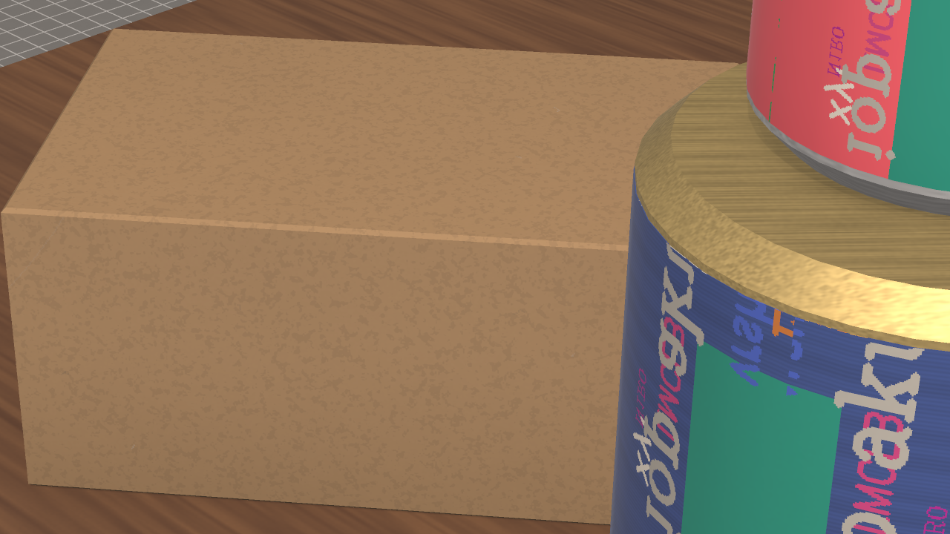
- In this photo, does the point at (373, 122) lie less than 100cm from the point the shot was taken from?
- yes
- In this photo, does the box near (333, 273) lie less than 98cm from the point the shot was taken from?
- yes
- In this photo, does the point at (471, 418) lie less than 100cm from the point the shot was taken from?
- yes
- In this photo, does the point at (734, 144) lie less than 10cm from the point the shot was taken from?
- no
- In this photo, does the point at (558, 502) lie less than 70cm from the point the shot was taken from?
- yes
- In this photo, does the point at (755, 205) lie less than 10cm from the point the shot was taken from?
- no
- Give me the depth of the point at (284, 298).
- 40.4cm
